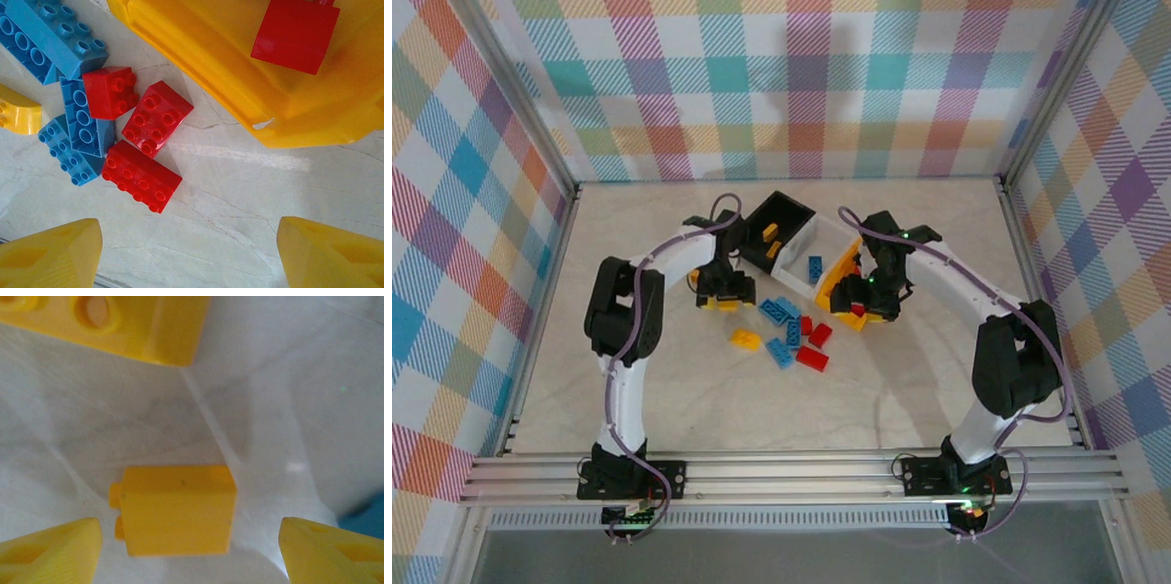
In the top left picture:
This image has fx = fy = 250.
[request] How far forward of the tool tip is the yellow bin near <194, 53>, along the tool axis in mm? Answer in a sentence.
[reply] The axial distance from the jaws to the yellow bin near <194, 53> is 59 mm.
[request] How far left or right of the fingertips is the yellow bin near <194, 53> in mm? Answer in a sentence.
[reply] The side offset from the fingertips to the yellow bin near <194, 53> works out to 3 mm to the right.
[request] Which side would I find the red brick near <295, 30> on relative to my fingers, left or right? Answer in a sentence.
[reply] Relative to my fingers, the red brick near <295, 30> is on my right.
[request] Does the TCP fall short of the red brick near <295, 30> after 34 mm along its heading?
[reply] yes
[request] Along the tool's up/down axis, how far is the red brick near <295, 30> from the gripper's pointing line in mm? Answer in a sentence.
[reply] The up/down offset of the red brick near <295, 30> from the tool axis, in the tool frame, is 66 mm up.
